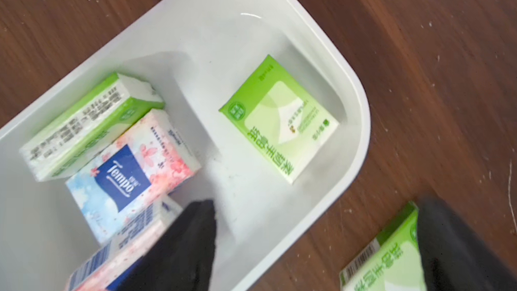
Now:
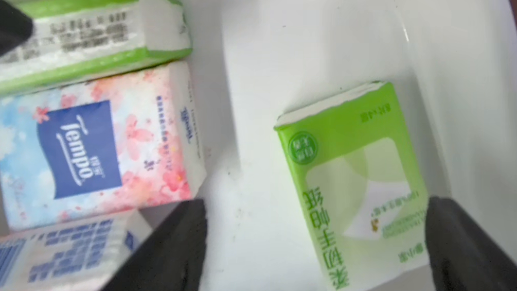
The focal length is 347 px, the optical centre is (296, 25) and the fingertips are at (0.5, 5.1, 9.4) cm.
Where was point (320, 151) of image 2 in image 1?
[246, 107]
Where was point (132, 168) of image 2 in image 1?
[153, 172]
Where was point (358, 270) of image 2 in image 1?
[295, 157]
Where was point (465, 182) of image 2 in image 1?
[336, 83]
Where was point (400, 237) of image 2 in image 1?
[309, 128]
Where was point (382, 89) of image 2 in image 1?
[265, 59]
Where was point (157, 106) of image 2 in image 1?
[153, 132]
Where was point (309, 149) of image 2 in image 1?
[240, 110]
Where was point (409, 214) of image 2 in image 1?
[308, 113]
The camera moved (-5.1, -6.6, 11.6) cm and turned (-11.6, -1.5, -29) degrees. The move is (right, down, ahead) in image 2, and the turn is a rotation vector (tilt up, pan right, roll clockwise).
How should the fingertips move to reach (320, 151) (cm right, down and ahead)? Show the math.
In image 1: (246, 107)
Lens distortion: small
Corrected for the turn = (246, 107) rotated by (11.6, 1.5, 29) degrees = (240, 7)
Parallax in y = 7 − 151 = -144 px
Pixels from centre = 7 − 25 = -18 px
Depth = (focal length × move down − pixels from centre × move ahead) ÷ parallax = (347 × (-6.6) − (-18) × 11.6) ÷ (-144) = (-2290.2 − (-208.8)) ÷ (-144) = -2081.4 ÷ (-144) = 14.5 cm
Right of the camera ≈ 1.0 cm
Down from the camera ≈ 4.9 cm
Offset = (right, down, depth) − fingertips = (1.0, 4.9, 14.5) − (0.5, 5.1, 9.4) = (0.5, -0.2, 5.1) cm
Is that point where the fingertips would close? no
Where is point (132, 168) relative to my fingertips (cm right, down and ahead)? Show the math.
In image 1: (153, 172)
Lens distortion: small
Corrected for the turn = (153, 172) rotated by (11.6, 1.5, 29) degrees = (135, 17)
Parallax in y = 17 − 168 = -151 px
Pixels from centre = 17 − 25 = -8 px
Depth = (focal length × move down − pixels from centre × move ahead) ÷ parallax = (347 × (-6.6) − (-8) × 11.6) ÷ (-151) = (-2290.2 − (-92.8)) ÷ (-151) = -2197.4 ÷ (-151) = 14.6 cm
Right of the camera ≈ -7.0 cm
Down from the camera ≈ 5.7 cm
Offset = (right, down, depth) − fingertips = (-7.0, 5.7, 14.6) − (0.5, 5.1, 9.4) = (-7.5, 0.6, 5.2) cm
Is that point where the fingertips would close? no
